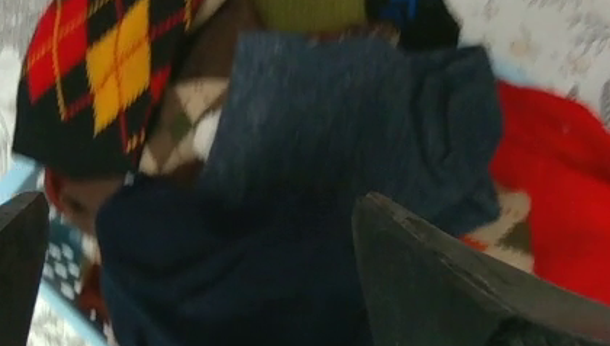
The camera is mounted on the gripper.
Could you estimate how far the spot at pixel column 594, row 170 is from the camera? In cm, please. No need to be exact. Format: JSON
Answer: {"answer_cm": 29}
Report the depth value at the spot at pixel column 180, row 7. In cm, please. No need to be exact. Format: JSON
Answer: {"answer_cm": 24}
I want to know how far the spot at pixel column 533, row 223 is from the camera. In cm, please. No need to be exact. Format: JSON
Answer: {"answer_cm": 28}
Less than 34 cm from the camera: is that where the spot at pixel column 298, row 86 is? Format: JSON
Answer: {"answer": true}
